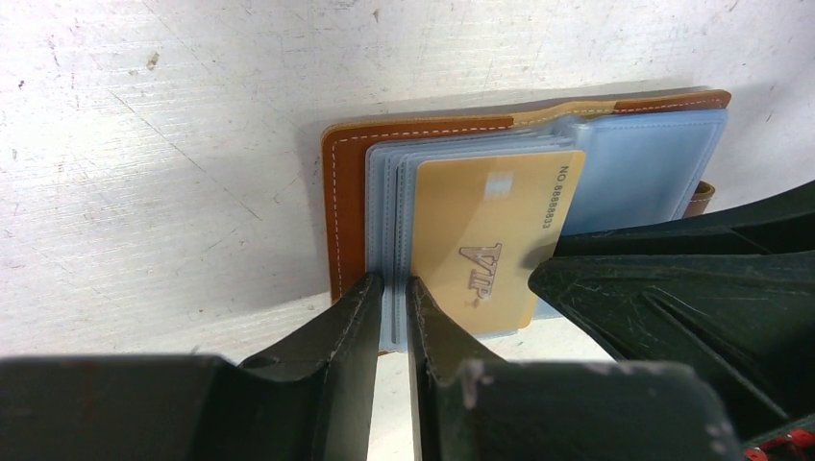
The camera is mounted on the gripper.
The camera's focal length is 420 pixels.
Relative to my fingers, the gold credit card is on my right.
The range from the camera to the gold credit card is 14.3cm.
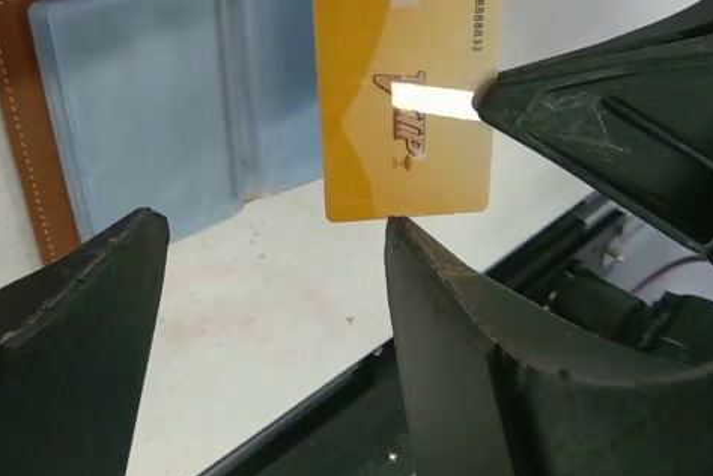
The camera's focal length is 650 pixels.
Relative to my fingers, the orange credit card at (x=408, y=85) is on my right.
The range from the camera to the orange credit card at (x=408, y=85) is 19.3cm.
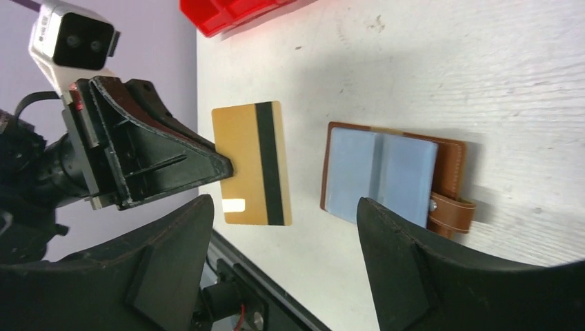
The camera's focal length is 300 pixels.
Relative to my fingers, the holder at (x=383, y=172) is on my right.
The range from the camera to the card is 21.1cm.
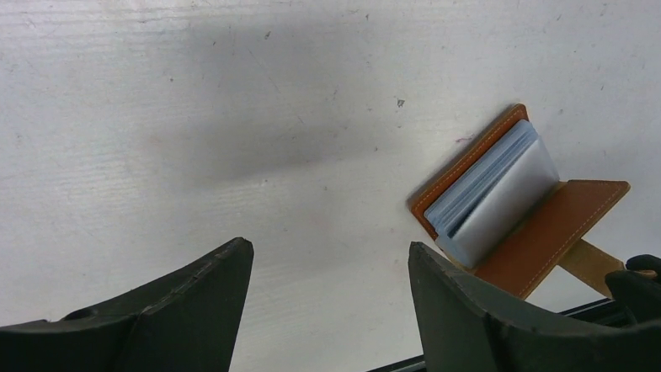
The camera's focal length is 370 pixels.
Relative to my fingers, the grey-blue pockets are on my right.
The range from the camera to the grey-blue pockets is 23.8cm.
